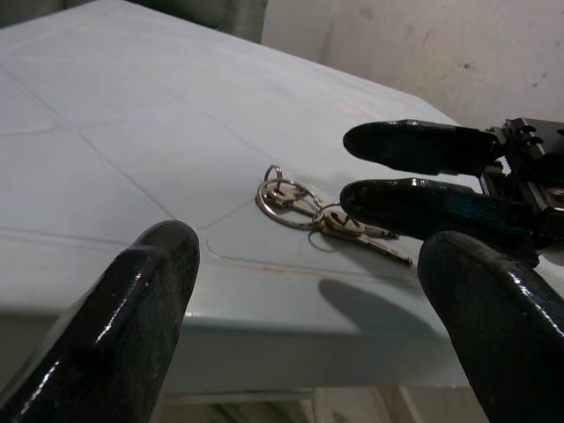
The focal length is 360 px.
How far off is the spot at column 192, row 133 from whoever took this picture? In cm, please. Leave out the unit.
25.6
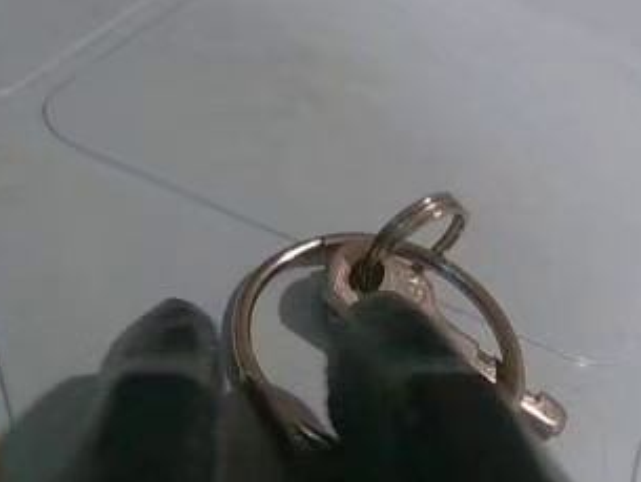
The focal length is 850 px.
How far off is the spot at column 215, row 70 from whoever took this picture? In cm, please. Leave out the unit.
16.8
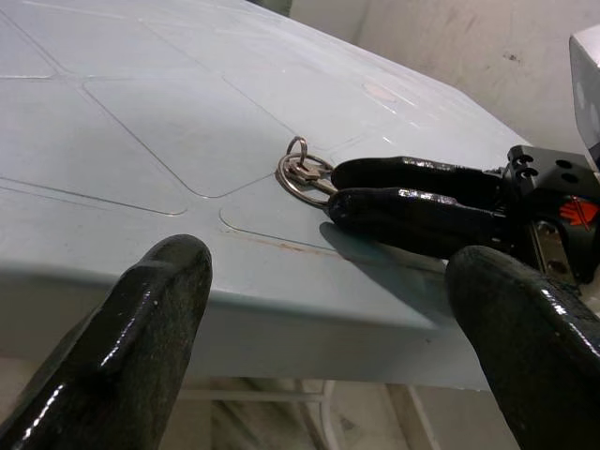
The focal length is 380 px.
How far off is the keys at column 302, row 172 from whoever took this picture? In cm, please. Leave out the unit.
19.6
